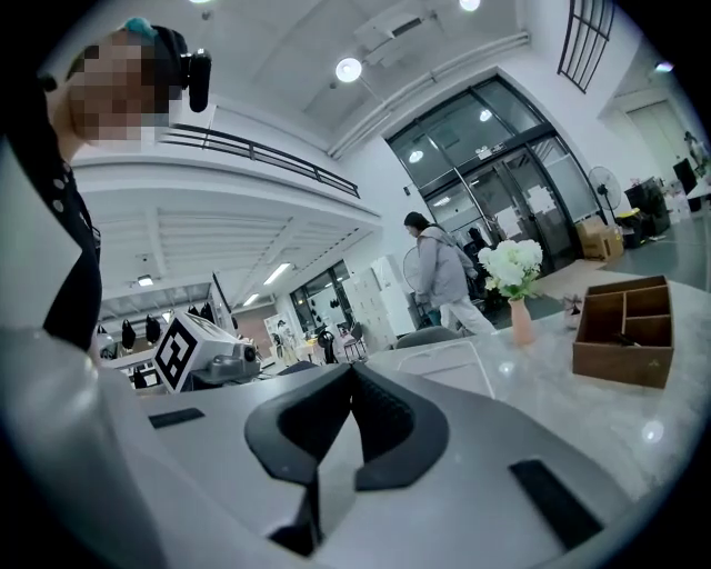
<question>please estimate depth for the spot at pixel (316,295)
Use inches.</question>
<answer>208.5 in.</answer>
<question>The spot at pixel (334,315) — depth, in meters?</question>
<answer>5.002 m from the camera.</answer>
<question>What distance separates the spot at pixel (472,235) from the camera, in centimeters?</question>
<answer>The spot at pixel (472,235) sits about 257.7 cm away.</answer>
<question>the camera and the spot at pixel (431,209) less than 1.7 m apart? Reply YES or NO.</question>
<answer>NO</answer>
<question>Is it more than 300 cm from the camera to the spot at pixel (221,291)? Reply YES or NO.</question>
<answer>NO</answer>
